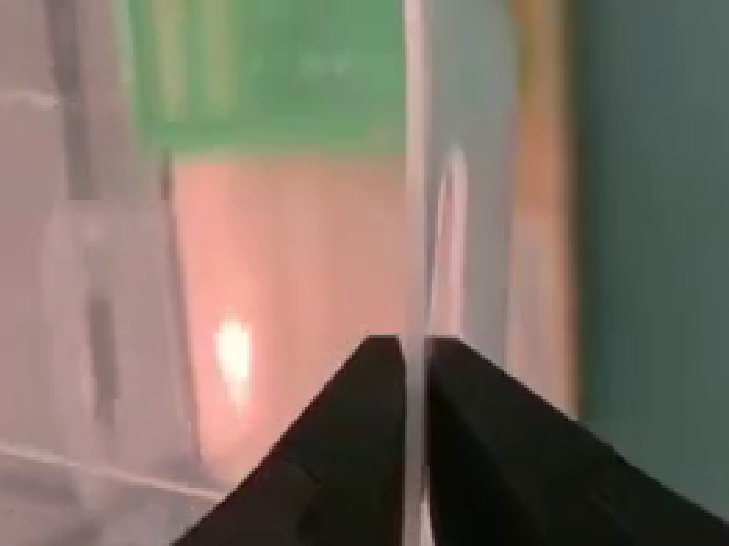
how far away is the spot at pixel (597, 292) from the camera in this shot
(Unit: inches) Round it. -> 15
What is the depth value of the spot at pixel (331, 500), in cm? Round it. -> 7
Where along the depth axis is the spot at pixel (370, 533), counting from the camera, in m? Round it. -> 0.06
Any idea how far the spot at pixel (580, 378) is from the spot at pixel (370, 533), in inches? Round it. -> 13
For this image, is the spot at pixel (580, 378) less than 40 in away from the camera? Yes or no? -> Yes
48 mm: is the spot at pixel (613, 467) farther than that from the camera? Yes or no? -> Yes
